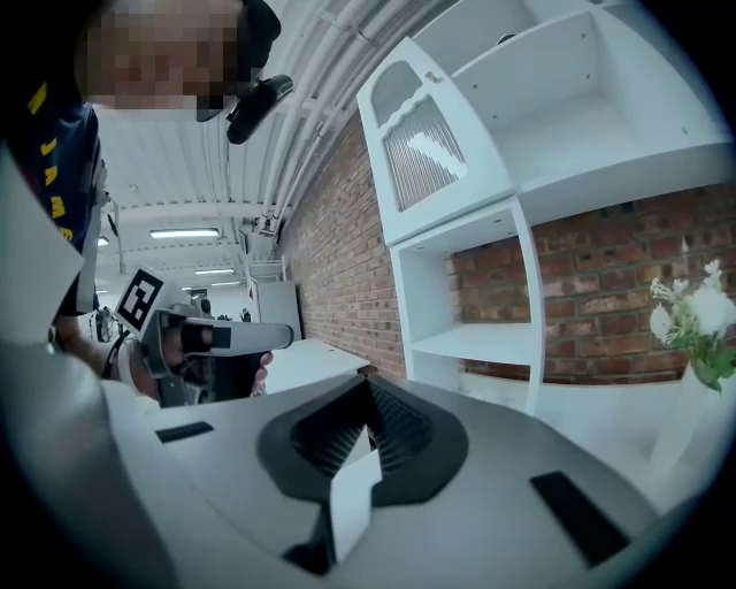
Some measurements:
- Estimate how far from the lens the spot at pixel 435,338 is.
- 423 mm.
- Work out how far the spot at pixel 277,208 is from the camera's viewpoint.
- 2156 mm.
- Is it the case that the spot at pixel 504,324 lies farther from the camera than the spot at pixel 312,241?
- No.
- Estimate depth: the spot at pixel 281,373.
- 956 mm.
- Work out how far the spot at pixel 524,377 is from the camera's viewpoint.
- 416 mm.
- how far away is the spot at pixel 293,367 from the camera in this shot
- 1053 mm.
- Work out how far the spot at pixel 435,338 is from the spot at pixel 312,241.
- 1724 mm.
